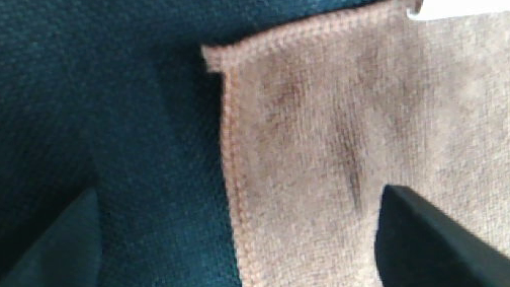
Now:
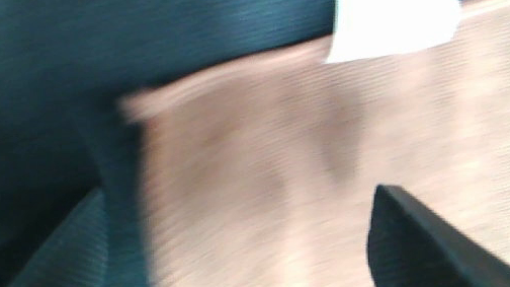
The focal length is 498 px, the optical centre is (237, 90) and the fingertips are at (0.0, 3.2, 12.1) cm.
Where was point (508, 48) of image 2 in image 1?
out of view
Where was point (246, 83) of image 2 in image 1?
[327, 40]
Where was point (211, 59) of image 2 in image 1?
[294, 14]
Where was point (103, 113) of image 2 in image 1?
[185, 62]
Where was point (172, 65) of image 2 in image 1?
[254, 19]
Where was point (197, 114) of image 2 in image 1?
[275, 69]
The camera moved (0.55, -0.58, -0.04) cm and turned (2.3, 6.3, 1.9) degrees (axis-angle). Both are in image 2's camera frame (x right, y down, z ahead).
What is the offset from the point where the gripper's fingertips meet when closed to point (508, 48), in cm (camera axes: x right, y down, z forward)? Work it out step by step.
Same point in image 1: out of view, so can't triangulate
Depth: about 14.6 cm
Right of the camera = (x - centre x) * depth / focal length = (508 - 237) * 14.6 / 498 = 7.9 cm
Down from the camera = (y - centre y) * depth / focal length = (48 - 90) * 14.6 / 498 = -1.2 cm
From the fingertips = (right, down, depth) - fingertips = (7.9, -1.2, 14.6) - (0.0, 3.2, 12.1) = (7.9, -4.4, 2.5) cm
Between the fingers? no
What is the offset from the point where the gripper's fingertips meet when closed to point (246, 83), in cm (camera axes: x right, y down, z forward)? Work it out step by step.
Same point in image 1: (327, 40)
Lens distortion: small
Without the rotation = (327, 40) rotated by (-2.3, -6.3, -1.9) degrees = (270, 59)
Shift in x = 270 - 246 = 24 px
Pixels from centre = 270 - 237 = 33 px
Depth = (focal length * move right - pixels from centre * move ahead) / shift = (498 * 0.55 - 33 * (-0.04)) / 24 = (273.9 - (-1.32)) / 24 = 275.22 / 24 = 11.5 cm
Right of the camera = (x - centre x) * depth / focal length = (246 - 237) * 11.5 / 498 = 0.2 cm
Down from the camera = (y - centre y) * depth / focal length = (83 - 90) * 11.5 / 498 = -0.2 cm
From the fingertips = (right, down, depth) - fingertips = (0.2, -0.2, 11.5) - (0.0, 3.2, 12.1) = (0.2, -3.4, -0.6) cm
Between the fingers? no
